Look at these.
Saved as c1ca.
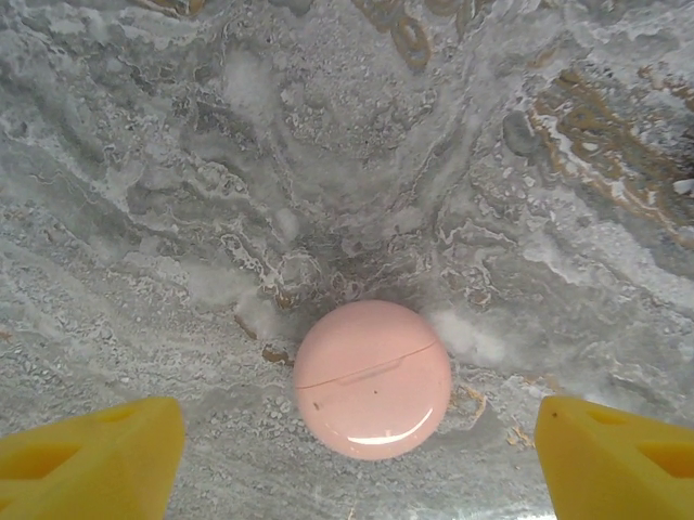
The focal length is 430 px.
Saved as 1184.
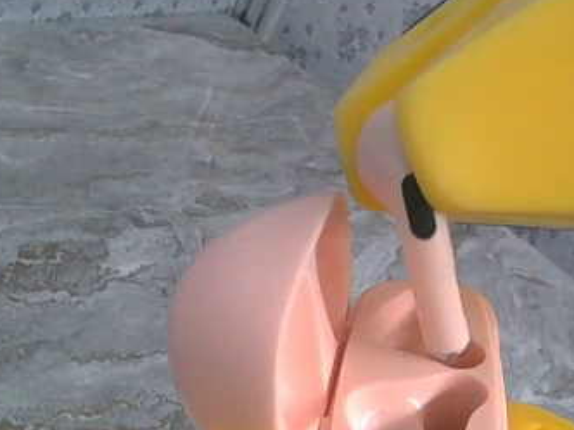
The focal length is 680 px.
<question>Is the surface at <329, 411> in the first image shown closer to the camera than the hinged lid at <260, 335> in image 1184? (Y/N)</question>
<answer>N</answer>
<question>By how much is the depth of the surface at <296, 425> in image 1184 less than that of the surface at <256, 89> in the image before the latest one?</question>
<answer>73 mm</answer>
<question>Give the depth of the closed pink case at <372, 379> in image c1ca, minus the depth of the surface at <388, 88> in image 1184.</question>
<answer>36 mm</answer>
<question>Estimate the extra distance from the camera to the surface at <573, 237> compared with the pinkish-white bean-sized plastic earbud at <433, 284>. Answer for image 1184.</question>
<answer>616 mm</answer>
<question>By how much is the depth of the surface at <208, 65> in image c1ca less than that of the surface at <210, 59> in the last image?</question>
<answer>537 mm</answer>
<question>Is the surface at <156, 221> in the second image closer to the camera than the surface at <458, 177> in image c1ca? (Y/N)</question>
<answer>N</answer>
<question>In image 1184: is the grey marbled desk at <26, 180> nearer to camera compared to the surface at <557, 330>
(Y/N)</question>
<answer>Y</answer>
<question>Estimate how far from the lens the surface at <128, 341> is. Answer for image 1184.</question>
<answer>381 mm</answer>
